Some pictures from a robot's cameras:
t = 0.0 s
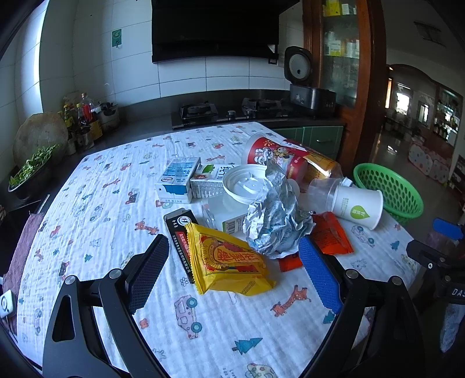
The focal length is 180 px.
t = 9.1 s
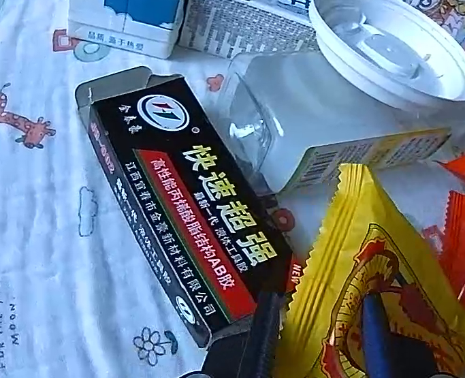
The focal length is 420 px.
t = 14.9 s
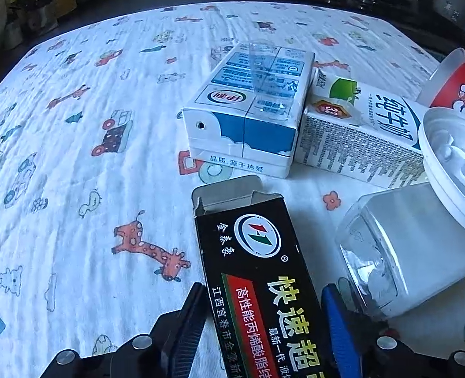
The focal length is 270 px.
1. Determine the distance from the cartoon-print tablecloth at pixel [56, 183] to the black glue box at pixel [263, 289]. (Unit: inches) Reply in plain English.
Around 6.5 in, point to point.
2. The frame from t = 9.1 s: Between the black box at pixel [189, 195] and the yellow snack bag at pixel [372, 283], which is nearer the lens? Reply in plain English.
The yellow snack bag is nearer the lens.
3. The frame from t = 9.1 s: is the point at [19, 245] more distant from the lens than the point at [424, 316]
yes
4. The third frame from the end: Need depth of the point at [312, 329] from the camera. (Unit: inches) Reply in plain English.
I'd estimate 5.4 in.
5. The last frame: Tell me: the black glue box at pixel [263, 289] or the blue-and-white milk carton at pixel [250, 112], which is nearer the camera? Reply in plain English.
The black glue box, by the look of it.
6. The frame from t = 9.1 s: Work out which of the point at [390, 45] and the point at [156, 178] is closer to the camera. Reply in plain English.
the point at [156, 178]
